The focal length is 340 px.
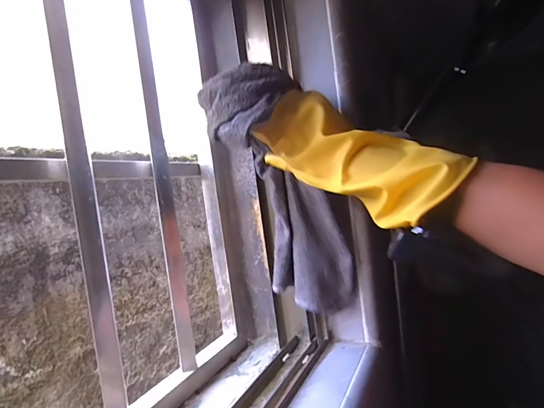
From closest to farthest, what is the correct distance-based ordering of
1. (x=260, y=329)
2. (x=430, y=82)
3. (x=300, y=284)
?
(x=300, y=284), (x=260, y=329), (x=430, y=82)

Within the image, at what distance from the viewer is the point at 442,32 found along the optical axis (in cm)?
53.3

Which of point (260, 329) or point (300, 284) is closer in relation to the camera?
point (300, 284)

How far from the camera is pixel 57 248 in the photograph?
1.609m

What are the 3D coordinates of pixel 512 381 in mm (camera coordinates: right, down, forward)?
(655, 483, 931)

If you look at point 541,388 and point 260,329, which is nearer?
point 260,329

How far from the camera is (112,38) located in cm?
178.7

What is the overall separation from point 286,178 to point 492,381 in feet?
3.132

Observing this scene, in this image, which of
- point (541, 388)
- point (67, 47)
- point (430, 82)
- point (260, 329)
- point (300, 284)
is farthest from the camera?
point (541, 388)

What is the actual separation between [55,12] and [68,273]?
1.639 metres

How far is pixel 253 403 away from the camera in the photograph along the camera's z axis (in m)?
0.364

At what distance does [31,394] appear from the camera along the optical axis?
4.817 feet

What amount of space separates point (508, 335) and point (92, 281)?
1052 millimetres

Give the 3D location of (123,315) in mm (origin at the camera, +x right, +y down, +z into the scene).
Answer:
(-820, 620, 1889)

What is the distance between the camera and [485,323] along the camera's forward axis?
95.6 centimetres

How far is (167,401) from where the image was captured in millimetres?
371

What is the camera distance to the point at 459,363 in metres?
1.002

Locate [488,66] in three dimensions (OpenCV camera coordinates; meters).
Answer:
(0.325, -0.207, 0.513)

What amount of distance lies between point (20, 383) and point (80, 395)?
0.312 m

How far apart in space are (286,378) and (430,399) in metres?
0.879

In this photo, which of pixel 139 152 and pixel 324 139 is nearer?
pixel 324 139

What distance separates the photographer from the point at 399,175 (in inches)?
11.97

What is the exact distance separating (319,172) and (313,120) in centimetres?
5.5
